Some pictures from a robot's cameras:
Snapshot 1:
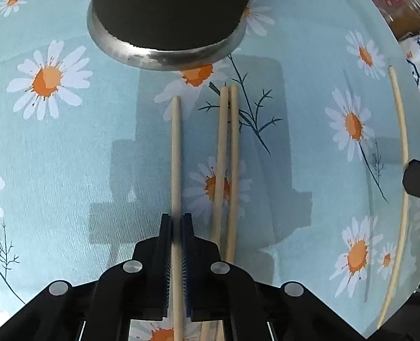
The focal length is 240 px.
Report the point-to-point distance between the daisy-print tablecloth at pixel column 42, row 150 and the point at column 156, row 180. Approx. 7.2 cm
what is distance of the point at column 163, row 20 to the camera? Approx. 10.2 cm
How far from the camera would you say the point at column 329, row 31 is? Approx. 18.1 cm
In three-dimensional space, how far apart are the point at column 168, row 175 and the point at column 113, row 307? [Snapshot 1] Approx. 8.3 cm
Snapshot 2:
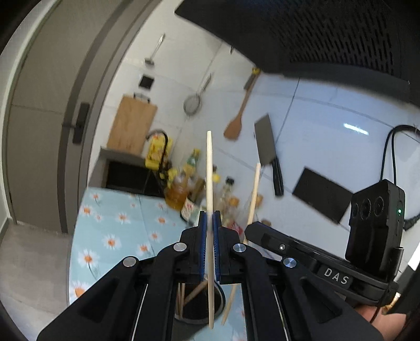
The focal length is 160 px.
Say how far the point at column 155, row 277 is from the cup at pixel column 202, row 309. Approx. 26.0 cm
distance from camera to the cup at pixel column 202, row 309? Approx. 22.1 cm
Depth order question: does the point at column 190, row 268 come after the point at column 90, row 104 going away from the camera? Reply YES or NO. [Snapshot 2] NO
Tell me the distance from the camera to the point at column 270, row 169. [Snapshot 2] Approx. 51.0 cm
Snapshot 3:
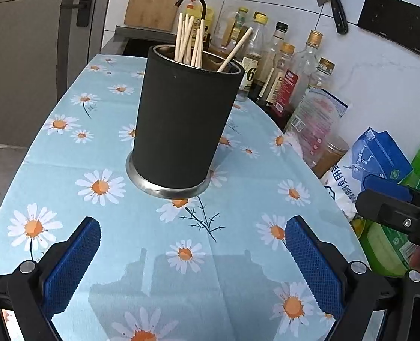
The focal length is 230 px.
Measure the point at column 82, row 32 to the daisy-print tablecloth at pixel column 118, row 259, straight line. Approx. 125.0 cm
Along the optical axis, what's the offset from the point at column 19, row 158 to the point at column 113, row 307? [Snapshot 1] Approx. -5.4 cm
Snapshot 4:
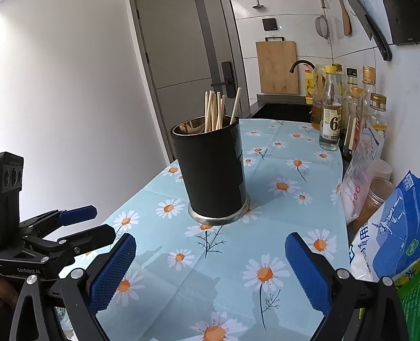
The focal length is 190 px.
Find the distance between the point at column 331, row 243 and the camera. Approx. 22.3 cm
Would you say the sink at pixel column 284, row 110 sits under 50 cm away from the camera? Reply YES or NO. NO
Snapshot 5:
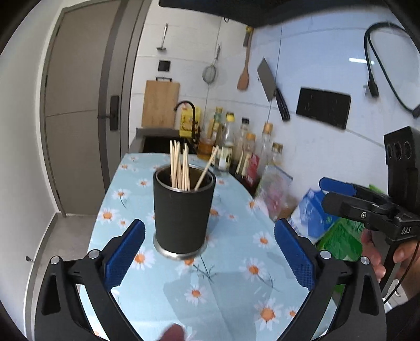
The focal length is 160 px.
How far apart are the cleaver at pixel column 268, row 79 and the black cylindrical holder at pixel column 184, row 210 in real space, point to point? Approx. 54.4 cm
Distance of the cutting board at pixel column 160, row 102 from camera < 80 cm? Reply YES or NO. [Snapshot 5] NO
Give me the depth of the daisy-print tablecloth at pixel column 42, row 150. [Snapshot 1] Approx. 11.5 cm
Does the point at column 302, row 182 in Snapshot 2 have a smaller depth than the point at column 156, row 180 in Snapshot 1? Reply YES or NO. NO
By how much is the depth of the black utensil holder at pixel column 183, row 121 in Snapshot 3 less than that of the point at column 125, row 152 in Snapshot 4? 127.6 cm
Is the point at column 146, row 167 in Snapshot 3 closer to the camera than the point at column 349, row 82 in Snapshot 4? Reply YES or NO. YES
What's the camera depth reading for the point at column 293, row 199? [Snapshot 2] Approx. 42.5 cm
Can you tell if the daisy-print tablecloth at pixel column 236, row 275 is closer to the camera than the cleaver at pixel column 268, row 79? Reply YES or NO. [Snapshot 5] YES
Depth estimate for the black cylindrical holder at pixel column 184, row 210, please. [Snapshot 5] Approx. 24.0 cm
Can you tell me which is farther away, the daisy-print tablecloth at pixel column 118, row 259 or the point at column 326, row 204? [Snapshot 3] The point at column 326, row 204
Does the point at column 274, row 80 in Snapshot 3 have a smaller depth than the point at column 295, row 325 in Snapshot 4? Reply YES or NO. NO
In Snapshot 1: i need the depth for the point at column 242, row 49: Approx. 15.3 cm
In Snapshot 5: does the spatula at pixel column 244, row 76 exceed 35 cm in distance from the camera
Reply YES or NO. YES
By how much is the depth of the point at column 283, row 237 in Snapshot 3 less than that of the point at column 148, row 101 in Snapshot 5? 76.1 cm
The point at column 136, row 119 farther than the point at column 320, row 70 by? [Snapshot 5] Approx. 80.4 cm
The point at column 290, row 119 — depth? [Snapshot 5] Approx. 44.3 cm
